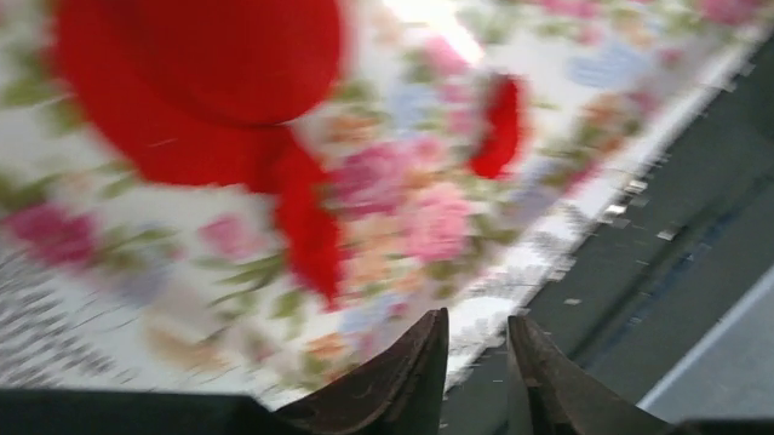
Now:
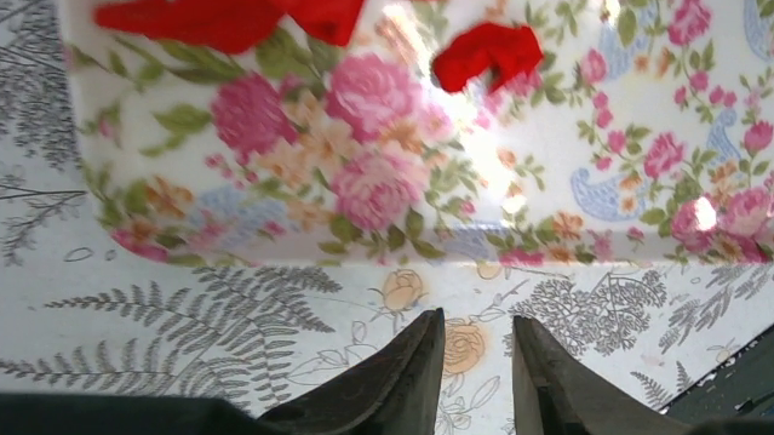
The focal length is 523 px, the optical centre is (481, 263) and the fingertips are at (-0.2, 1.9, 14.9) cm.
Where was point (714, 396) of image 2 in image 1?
[631, 232]
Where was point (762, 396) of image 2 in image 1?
[693, 216]
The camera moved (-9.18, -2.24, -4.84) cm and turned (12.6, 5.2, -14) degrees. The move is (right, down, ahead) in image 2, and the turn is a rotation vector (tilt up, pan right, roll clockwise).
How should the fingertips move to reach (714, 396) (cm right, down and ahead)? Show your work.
Same point in image 1: (631, 232)
Lens distortion: small
With the camera's turn undone = (631, 232) rotated by (-12.6, -5.2, 14) degrees = (572, 378)
Shift in x = 572 - 714 = -142 px
Pixels from centre = 572 - 481 = 91 px
Depth = (focal length × move right - pixels from centre × move ahead) / shift = (523 × (-9.18) - 91 × (-4.84)) / (-142) = (-4801.14 - (-440.44)) / (-142) = -4360.7 / (-142) = 30.7 cm
Right of the camera ≈ 13.8 cm
Down from the camera ≈ 7.9 cm
Offset = (right, down, depth) - fingertips = (13.8, 7.9, 30.7) - (-0.2, 1.9, 14.9) = (14.0, 6.0, 15.8) cm
Between the fingers? no
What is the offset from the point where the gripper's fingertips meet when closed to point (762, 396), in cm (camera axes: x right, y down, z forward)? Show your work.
Same point in image 1: (693, 216)
Lens distortion: small
With the camera's turn undone = (693, 216) rotated by (-12.6, -5.2, 14) degrees = (634, 376)
Shift in x = 634 - 762 = -128 px
Pixels from centre = 634 - 481 = 153 px
Depth = (focal length × move right - pixels from centre × move ahead) / shift = (523 × (-9.18) - 153 × (-4.84)) / (-128) = (-4801.14 - (-740.52)) / (-128) = -4060.62 / (-128) = 31.7 cm
Right of the camera ≈ 17.3 cm
Down from the camera ≈ 8.2 cm
Offset = (right, down, depth) - fingertips = (17.3, 8.2, 31.7) - (-0.2, 1.9, 14.9) = (17.5, 6.3, 16.8) cm
Between the fingers? no
